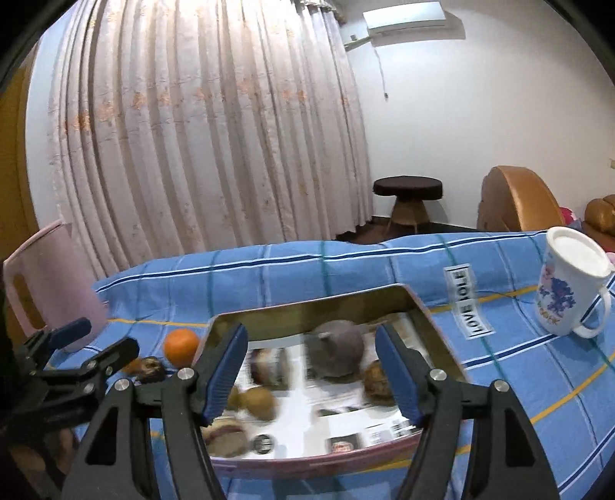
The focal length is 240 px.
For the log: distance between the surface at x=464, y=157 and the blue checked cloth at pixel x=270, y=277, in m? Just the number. 2.30
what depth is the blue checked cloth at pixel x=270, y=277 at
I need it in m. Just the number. 0.28
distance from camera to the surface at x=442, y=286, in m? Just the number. 0.23
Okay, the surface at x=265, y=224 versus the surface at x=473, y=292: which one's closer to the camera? surface at x=473, y=292
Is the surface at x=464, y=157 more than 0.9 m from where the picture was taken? Yes.
